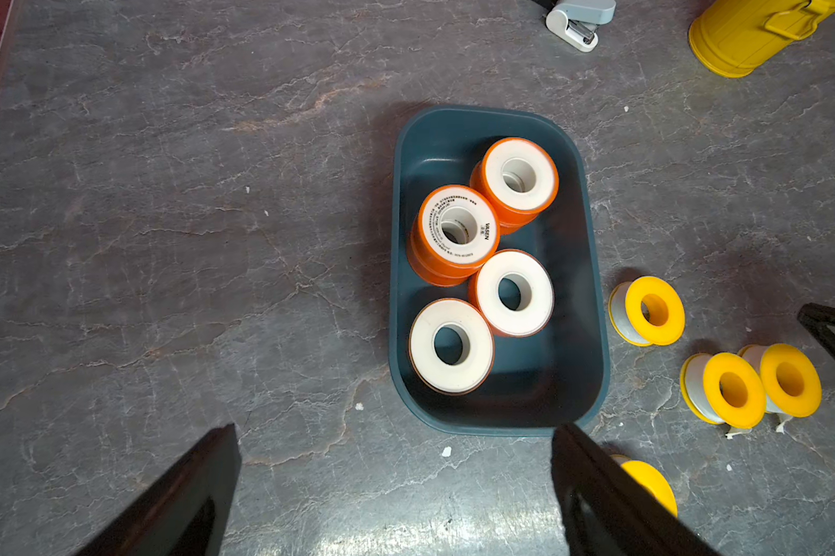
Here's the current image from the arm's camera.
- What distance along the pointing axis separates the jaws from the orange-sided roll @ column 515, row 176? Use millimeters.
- To be level with the orange-sided roll @ column 515, row 176, the gripper must still advance 261 mm.
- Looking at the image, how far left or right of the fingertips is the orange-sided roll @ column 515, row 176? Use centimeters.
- The side offset from the fingertips to the orange-sided roll @ column 515, row 176 works out to 11.4 cm to the right.
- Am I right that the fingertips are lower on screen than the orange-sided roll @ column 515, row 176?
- Yes.
